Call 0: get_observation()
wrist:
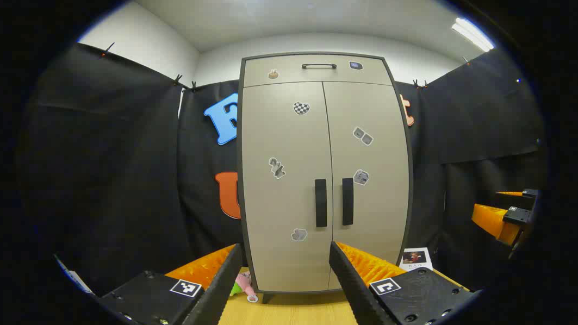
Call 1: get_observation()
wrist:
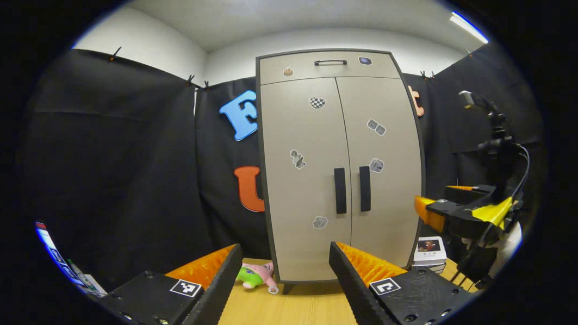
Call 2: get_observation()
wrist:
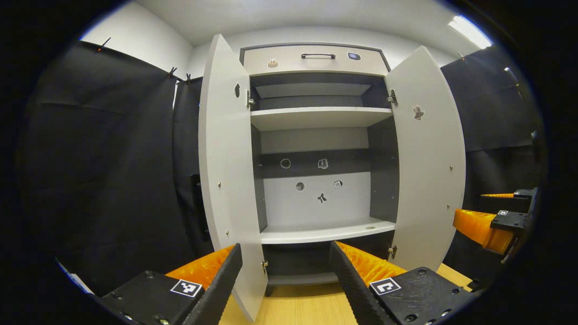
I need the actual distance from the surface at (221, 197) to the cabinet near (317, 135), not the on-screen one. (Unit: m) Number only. 0.563
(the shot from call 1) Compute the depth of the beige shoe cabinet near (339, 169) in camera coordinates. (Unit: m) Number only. 0.465
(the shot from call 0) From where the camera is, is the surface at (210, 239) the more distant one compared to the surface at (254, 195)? yes
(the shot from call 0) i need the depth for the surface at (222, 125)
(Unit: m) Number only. 0.908
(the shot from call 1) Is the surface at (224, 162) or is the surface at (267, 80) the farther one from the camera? surface at (224, 162)
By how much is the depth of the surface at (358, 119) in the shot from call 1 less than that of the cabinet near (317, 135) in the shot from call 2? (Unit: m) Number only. 0.250
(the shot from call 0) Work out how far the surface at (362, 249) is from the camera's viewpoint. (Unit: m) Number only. 0.451
